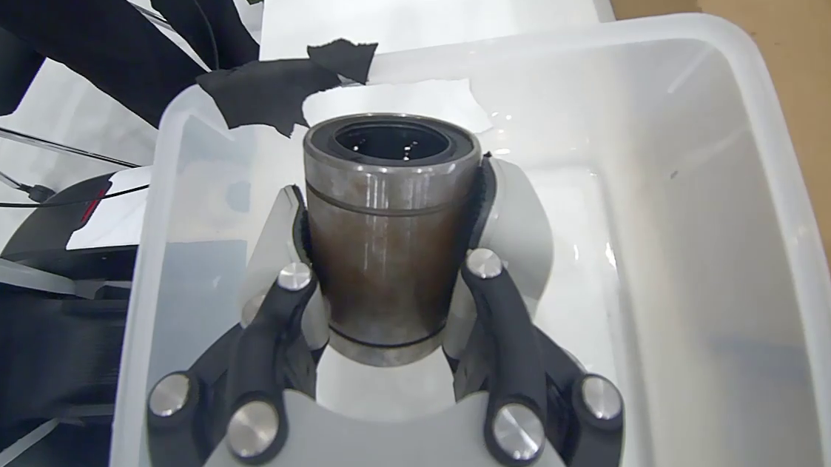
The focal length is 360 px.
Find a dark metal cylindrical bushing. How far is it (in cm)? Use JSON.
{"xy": [388, 183], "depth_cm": 8.4}
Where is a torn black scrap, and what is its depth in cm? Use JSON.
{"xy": [254, 93], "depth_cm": 12.4}
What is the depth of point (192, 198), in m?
0.129
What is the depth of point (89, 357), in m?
0.481
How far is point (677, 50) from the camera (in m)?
0.101
